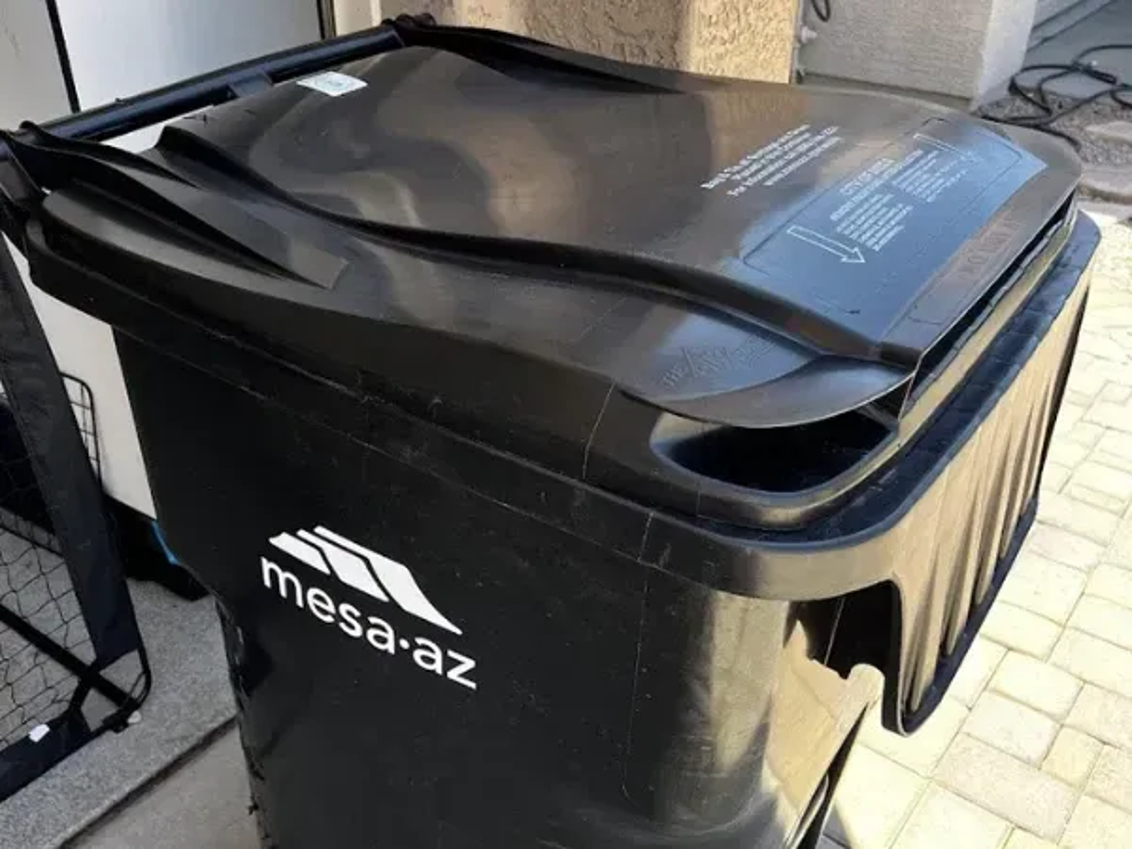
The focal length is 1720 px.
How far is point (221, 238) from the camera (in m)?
1.369
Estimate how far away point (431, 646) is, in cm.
142.2
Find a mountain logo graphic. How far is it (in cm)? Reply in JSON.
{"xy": [363, 572], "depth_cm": 142.6}
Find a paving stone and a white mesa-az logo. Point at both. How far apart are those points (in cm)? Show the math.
Paving stone: pixel (1006, 787), depth ≈ 228.9 cm
White mesa-az logo: pixel (370, 585), depth ≈ 142.7 cm
Gap in the image plane ≈ 82.6 cm
Depth gap = 228.9 - 142.7 = 86.2 cm
Distance = sqrt(gap in the image plane^2 + depth gap^2) = sqrt(82.6^2 + 86.2^2) = 119.4 cm
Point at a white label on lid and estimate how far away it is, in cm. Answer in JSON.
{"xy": [332, 83], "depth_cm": 163.9}
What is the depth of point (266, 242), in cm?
135.4
